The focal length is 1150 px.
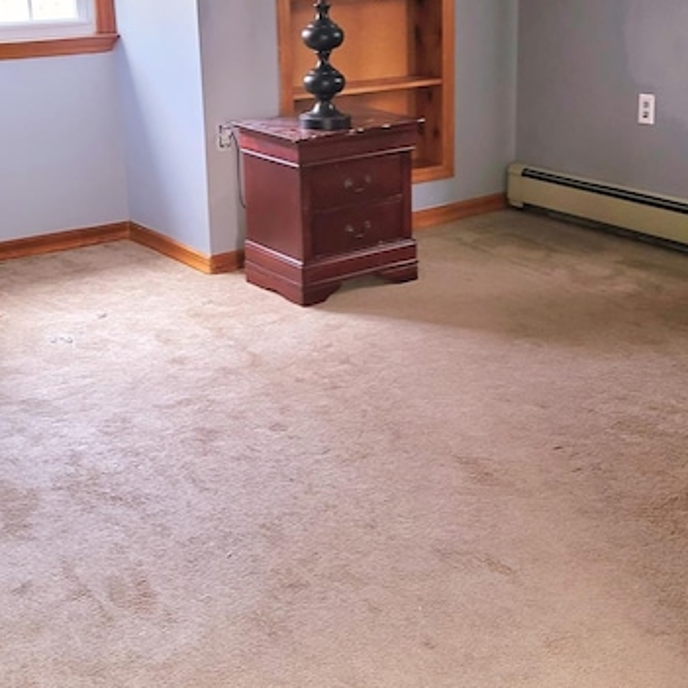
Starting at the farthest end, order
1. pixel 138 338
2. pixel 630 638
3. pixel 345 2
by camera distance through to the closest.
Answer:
pixel 345 2
pixel 138 338
pixel 630 638

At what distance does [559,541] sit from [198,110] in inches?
89.8

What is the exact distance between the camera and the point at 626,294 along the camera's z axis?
12.7ft

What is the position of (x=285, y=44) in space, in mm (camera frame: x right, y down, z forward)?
(-215, -1096, 4172)

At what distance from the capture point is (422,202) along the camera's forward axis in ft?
15.5

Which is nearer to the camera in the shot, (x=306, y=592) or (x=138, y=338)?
(x=306, y=592)

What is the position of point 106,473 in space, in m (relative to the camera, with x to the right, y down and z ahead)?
(-0.56, 0.30, 2.77)

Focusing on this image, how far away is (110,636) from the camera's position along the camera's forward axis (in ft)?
7.08

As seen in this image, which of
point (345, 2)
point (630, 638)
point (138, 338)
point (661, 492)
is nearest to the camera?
point (630, 638)

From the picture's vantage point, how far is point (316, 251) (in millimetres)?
3820

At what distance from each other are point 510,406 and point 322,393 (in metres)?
0.51

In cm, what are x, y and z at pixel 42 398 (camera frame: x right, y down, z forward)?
(-82, 15, 319)

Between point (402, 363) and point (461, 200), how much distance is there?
5.59 ft

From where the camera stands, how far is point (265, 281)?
13.1 feet

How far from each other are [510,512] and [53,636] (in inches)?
38.2

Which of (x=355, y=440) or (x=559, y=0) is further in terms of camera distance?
(x=559, y=0)

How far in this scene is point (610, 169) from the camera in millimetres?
4587

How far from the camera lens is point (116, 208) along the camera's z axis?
4666mm

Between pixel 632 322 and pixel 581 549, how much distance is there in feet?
4.62

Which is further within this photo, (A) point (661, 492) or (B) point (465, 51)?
(B) point (465, 51)

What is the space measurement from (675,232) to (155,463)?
2384 millimetres

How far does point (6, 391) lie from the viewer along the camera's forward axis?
10.6 ft

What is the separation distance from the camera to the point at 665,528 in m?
2.44
